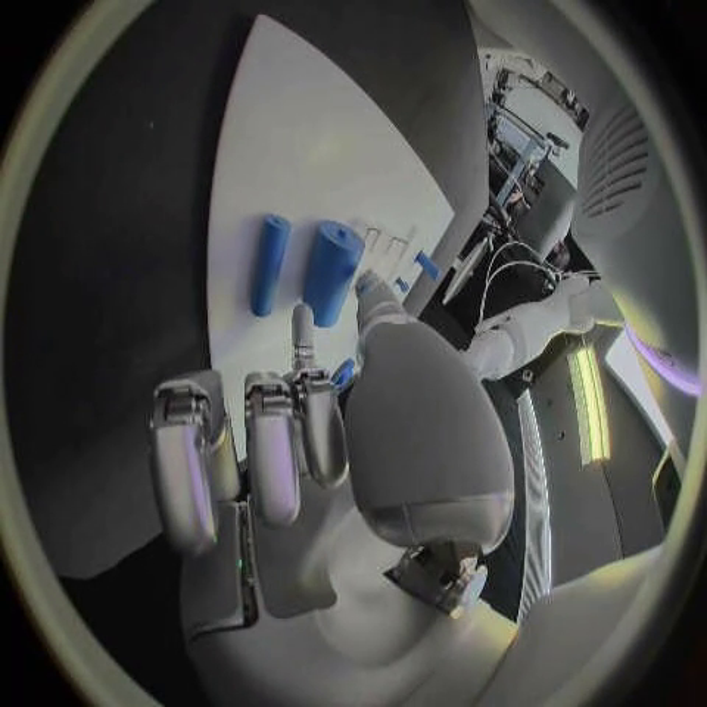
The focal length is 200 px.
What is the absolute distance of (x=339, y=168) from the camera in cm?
10.3

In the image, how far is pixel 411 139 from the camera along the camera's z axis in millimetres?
124

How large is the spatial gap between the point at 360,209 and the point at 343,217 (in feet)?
0.056

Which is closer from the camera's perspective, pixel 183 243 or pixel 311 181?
pixel 183 243

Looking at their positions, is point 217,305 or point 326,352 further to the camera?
point 326,352

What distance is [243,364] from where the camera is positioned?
0.502 ft

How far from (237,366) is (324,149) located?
14.0cm

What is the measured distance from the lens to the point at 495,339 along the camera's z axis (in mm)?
341

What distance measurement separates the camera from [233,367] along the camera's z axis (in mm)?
145

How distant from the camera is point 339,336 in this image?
272 millimetres

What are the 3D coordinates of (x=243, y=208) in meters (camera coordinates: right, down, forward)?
(-0.051, -0.057, 0.080)

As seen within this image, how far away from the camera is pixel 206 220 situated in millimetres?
72

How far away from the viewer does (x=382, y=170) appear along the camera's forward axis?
128 millimetres

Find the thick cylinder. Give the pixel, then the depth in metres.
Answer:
(330, 270), 0.125 metres

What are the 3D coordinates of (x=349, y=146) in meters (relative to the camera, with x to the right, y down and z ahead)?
(0.001, -0.102, 0.096)

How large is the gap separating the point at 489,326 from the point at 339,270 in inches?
16.21

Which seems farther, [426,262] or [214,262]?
[426,262]

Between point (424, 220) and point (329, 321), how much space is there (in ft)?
0.634
